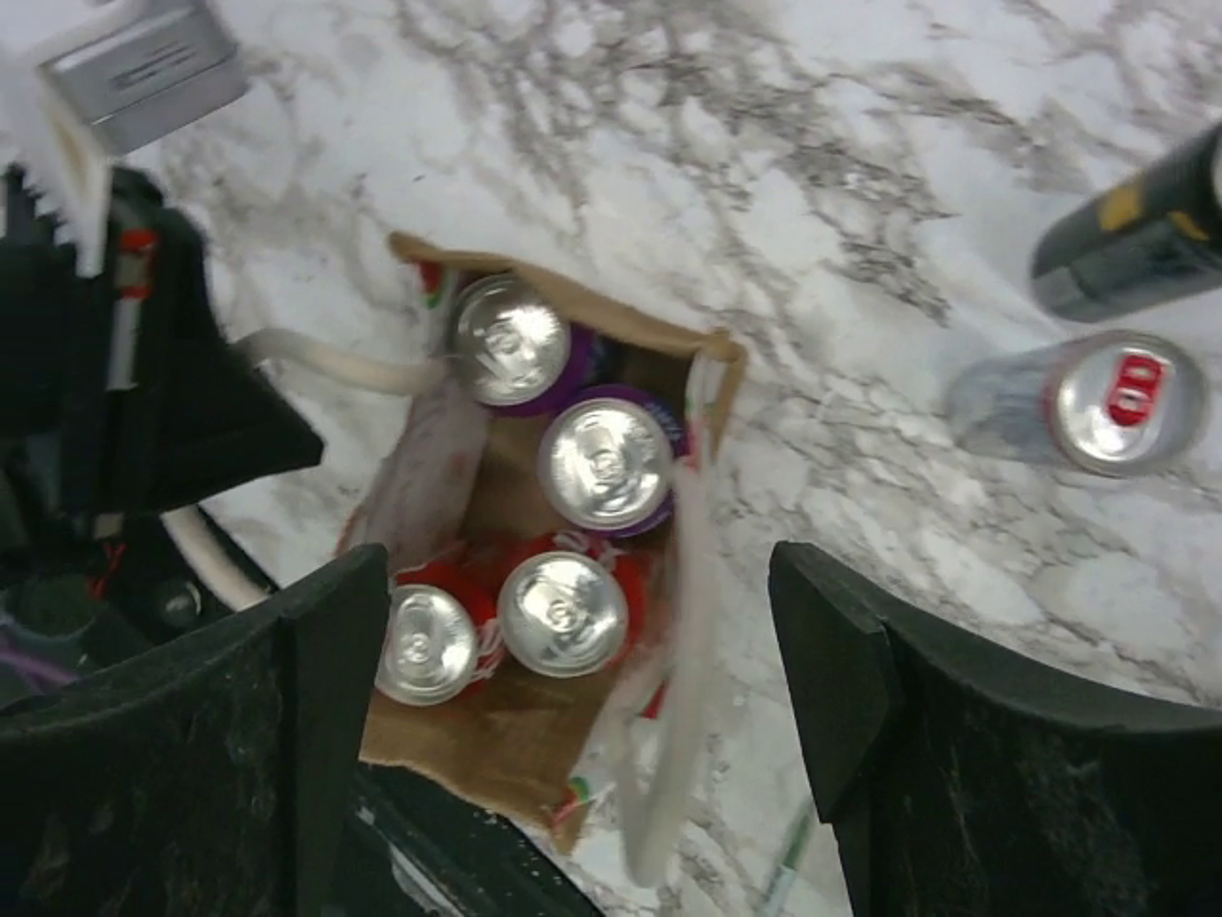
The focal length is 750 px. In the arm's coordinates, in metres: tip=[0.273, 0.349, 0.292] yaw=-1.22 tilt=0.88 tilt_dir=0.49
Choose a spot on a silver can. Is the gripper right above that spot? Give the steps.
Silver can: pixel (1098, 402)
Spot straight below the gripper: (657, 500)
Offset right in the picture ≈ 0.159 m
Offset up in the picture ≈ 0.036 m
Picture right, in the arm's axes = (cos(yaw), sin(yaw)) = (cos(-1.22), sin(-1.22)) = (0.344, -0.939)
Picture up, in the arm's axes = (-sin(yaw), cos(yaw)) = (0.939, 0.344)
Move = offset right · picture right + offset up · picture up = 0.159 · (0.344, -0.939) + 0.036 · (0.939, 0.344) = (0.088, -0.137) m
Target = tip + move = (0.273, 0.349) + (0.088, -0.137) = (0.361, 0.212) m
Length of the move = √(0.088² + (-0.137)²) = 0.163 m
Lined up (within 0.02 m)? 0.163 ≥ 0.02, so no
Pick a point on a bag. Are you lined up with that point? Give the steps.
Bag: pixel (489, 734)
Spot straight below the gripper: (657, 500)
Offset right in the picture ≈ -0.081 m
Offset up in the picture ≈ -0.111 m
Picture right, in the arm's axes = (cos(yaw), sin(yaw)) = (cos(-1.22), sin(-1.22)) = (0.344, -0.939)
Picture up, in the arm's axes = (-sin(yaw), cos(yaw)) = (0.939, 0.344)
Move = offset right · picture right + offset up · picture up = -0.081 · (0.344, -0.939) + (-0.111) · (0.939, 0.344) = (-0.132, 0.038) m
Target = tip + move = (0.273, 0.349) + (-0.132, 0.038) = (0.141, 0.387) m
Length of the move = √((-0.132)² + 0.038²) = 0.137 m
Lined up (within 0.02 m)? 0.137 ≥ 0.02, so no
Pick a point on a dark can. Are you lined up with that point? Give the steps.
Dark can: pixel (1146, 239)
Spot straight below the gripper: (657, 500)
Offset right in the picture ≈ 0.187 m
Offset up in the picture ≈ 0.099 m
Picture right, in the arm's axes = (cos(yaw), sin(yaw)) = (cos(-1.22), sin(-1.22)) = (0.344, -0.939)
Picture up, in the arm's axes = (-sin(yaw), cos(yaw)) = (0.939, 0.344)
Move = offset right · picture right + offset up · picture up = 0.187 · (0.344, -0.939) + 0.099 · (0.939, 0.344) = (0.157, -0.142) m
Target = tip + move = (0.273, 0.349) + (0.157, -0.142) = (0.430, 0.207) m
Length of the move = √(0.157² + (-0.142)²) = 0.212 m
Lined up (within 0.02 m)? 0.212 ≥ 0.02, so no
